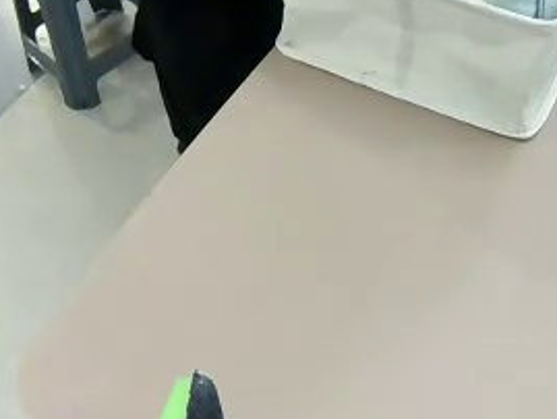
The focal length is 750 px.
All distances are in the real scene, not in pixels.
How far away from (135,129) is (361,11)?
1.318 meters

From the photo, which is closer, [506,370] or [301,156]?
[506,370]

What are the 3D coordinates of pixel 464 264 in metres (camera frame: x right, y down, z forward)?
(0.151, 0.046, 0.598)

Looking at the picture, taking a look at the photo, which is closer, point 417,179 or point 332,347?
point 332,347

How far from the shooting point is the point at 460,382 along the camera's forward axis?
54.0 centimetres

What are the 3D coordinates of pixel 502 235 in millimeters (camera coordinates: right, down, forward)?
(187, 23, 612)

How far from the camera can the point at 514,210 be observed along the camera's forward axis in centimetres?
62.6

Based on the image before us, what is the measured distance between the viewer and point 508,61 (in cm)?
60.5

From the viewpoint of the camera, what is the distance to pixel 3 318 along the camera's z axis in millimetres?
1581

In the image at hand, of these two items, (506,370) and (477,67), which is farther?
(477,67)

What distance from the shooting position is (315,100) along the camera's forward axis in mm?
709

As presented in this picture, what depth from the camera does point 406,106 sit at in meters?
0.700

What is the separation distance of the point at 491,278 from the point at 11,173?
1.505 meters

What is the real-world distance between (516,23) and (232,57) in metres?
0.474

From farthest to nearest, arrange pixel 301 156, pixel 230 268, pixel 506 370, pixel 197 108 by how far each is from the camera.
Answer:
pixel 197 108, pixel 301 156, pixel 230 268, pixel 506 370

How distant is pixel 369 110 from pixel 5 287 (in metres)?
1.198

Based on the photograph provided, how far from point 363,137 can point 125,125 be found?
131.8 cm

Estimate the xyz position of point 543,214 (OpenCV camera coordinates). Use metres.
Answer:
(0.228, 0.006, 0.622)

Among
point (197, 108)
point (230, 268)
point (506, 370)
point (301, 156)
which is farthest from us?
point (197, 108)

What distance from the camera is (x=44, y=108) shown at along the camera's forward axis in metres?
1.948

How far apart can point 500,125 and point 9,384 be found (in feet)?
3.987

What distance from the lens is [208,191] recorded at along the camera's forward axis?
0.651 meters

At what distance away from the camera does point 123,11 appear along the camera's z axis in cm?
204.6
